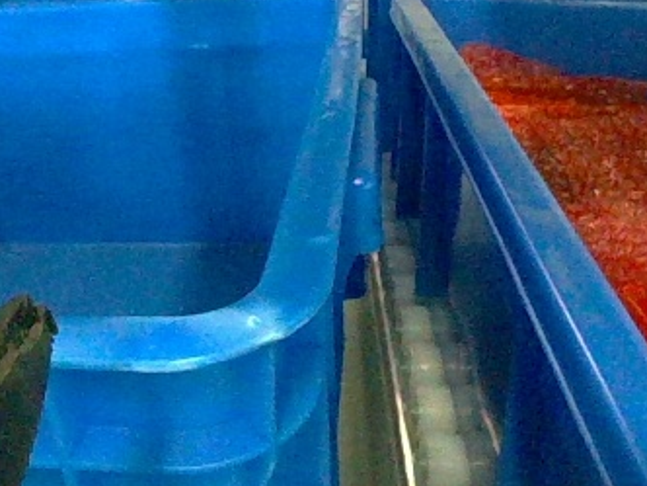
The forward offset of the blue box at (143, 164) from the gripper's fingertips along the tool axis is 33.4 centimetres.
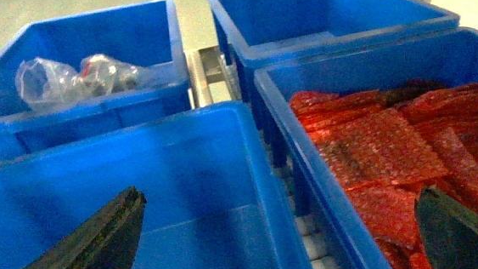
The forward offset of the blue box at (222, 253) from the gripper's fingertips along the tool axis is 20.4 centimetres.
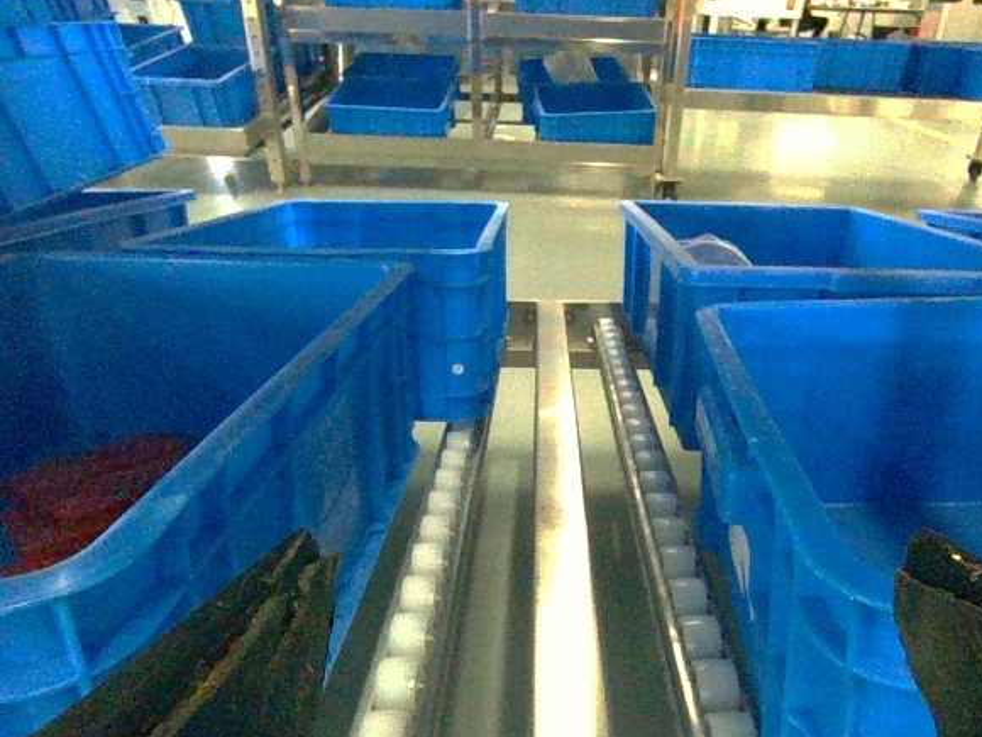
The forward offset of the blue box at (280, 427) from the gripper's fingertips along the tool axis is 16.7 centimetres.
